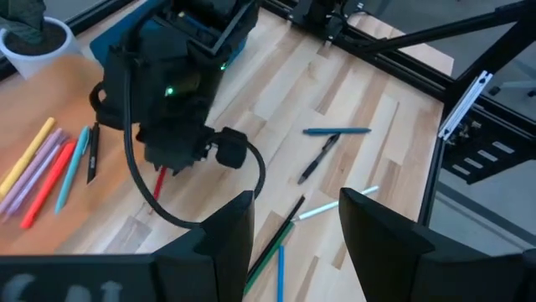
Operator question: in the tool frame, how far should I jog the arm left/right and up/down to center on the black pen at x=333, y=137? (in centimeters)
10.9 cm right and 9.3 cm down
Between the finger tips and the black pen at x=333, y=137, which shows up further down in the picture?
the finger tips
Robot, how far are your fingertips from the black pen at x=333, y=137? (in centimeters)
42.6 cm
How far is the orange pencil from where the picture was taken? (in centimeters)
38.4 cm
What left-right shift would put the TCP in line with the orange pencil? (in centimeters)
31.8 cm left
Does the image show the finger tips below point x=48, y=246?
no
